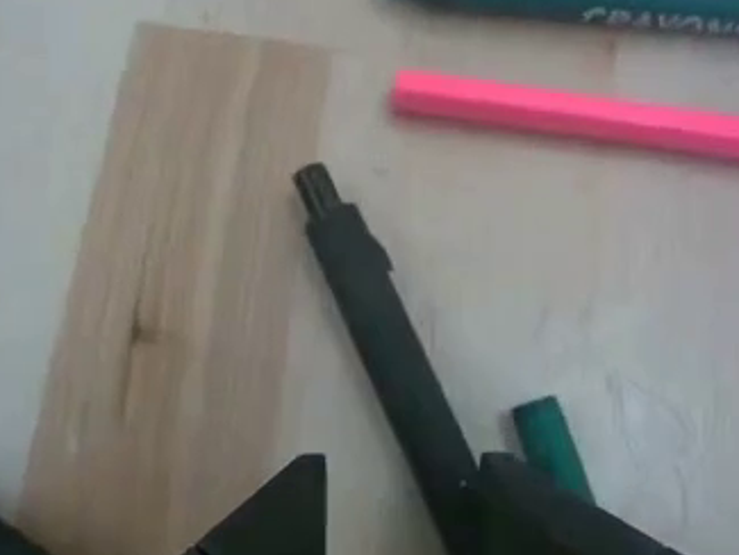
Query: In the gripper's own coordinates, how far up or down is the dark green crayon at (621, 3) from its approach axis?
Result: up: 6.9 cm
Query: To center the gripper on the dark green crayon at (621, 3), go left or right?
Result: right
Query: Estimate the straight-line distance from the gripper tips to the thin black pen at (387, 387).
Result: 1.8 cm
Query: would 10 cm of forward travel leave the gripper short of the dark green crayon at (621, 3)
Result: no
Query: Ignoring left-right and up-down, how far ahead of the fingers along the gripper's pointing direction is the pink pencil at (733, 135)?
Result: 3.9 cm
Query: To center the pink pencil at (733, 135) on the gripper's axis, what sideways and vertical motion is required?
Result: right: 5.9 cm, up: 4.7 cm
